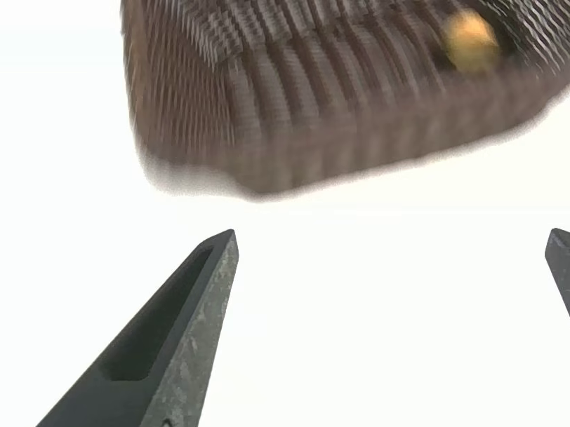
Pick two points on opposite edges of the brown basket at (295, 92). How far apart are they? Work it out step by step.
Actual size ≈ 27.0 cm
Edges: (129, 96), (553, 96)
Size in the image = 553 − 129 = 424 px
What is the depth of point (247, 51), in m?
0.395
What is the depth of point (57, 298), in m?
0.359
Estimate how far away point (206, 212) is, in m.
0.365
